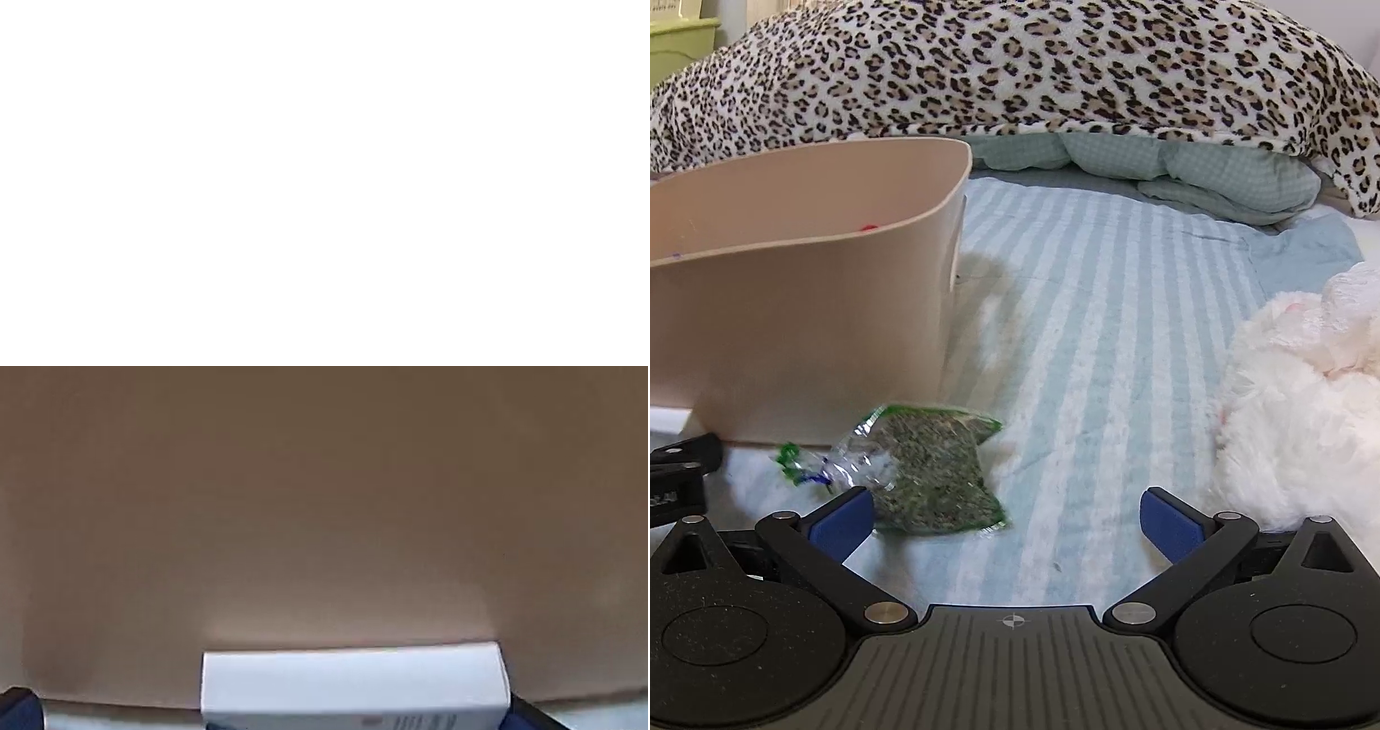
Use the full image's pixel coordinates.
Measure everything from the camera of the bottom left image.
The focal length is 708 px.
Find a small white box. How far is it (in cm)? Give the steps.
Pixel: (352, 714)
Endpoints: (203, 720), (507, 709)
Span in pixels = √((507 - 203)² + (720 - 709)²) = 304 px
Actual span ≈ 5.7 cm
Depth = focal length × actual span / span in pixels = 708 × 5.7 / 304 = 13.3 cm
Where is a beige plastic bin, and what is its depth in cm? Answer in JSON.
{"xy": [338, 443], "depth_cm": 10.2}
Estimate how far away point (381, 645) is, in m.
0.133
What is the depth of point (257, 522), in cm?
11.2
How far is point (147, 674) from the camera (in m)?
0.142
